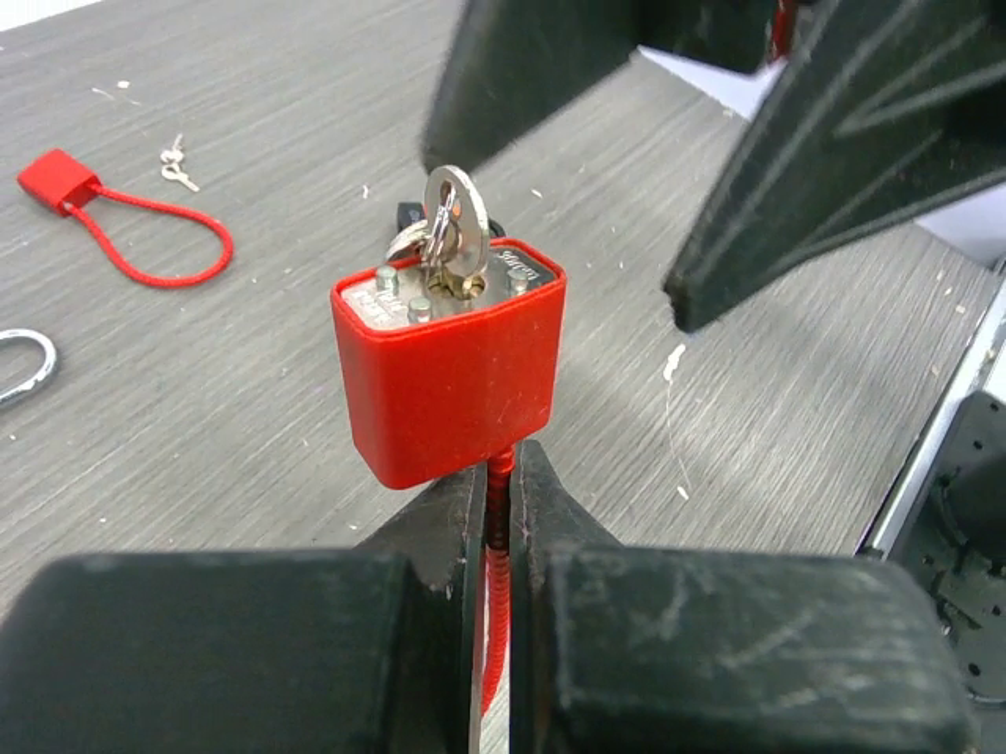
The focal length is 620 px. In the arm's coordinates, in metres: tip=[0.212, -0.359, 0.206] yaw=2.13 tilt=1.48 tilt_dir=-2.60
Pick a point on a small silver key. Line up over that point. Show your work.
Small silver key: at (451, 212)
Where the gripper would land: (494, 450)
Offset right in the picture ≈ -0.016 m
Offset up in the picture ≈ 0.002 m
Picture right, in the arm's axes = (cos(yaw), sin(yaw)) = (cos(2.13), sin(2.13)) = (-0.531, 0.848)
Picture up, in the arm's axes = (-sin(yaw), cos(yaw)) = (-0.848, -0.531)
Move = offset right × picture right + offset up × picture up = -0.016 × (-0.531, 0.848) + 0.002 × (-0.848, -0.531) = (0.007, -0.015) m
New position = tip + move = (0.212, -0.359) + (0.007, -0.015) = (0.219, -0.374) m
Length of the move = √(0.007² + (-0.015)²) = 0.017 m
Lined up already (within 0.02 m)? 0.017 < 0.02, so yes
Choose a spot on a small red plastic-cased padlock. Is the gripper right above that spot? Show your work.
Small red plastic-cased padlock: at (448, 377)
Where the gripper would land: (494, 450)
Offset right in the picture ≈ -0.014 m
Offset up in the picture ≈ -0.019 m (measured in the arm's xy plane; from this camera angle, the point appears above the landing spot)
Picture right, in the arm's axes = (cos(yaw), sin(yaw)) = (cos(2.13), sin(2.13)) = (-0.531, 0.848)
Picture up, in the arm's axes = (-sin(yaw), cos(yaw)) = (-0.848, -0.531)
Move = offset right × picture right + offset up × picture up = -0.014 × (-0.531, 0.848) + (-0.019) × (-0.848, -0.531) = (0.024, -0.002) m
New position = tip + move = (0.212, -0.359) + (0.024, -0.002) = (0.236, -0.361) m
Length of the move = √(0.024² + (-0.002)²) = 0.024 m
Lined up (within 0.02 m)? 0.024 ≥ 0.02, so no
